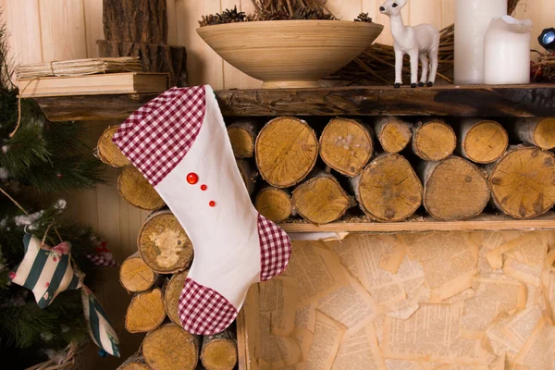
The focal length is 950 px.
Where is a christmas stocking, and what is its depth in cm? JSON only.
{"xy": [203, 203], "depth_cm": 152.5}
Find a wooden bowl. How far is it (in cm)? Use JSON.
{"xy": [289, 48], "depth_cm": 154.9}
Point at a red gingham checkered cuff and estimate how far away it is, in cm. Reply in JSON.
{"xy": [162, 131], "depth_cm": 151.7}
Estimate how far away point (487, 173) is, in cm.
157.5
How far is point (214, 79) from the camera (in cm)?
187.6
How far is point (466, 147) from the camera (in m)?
1.557
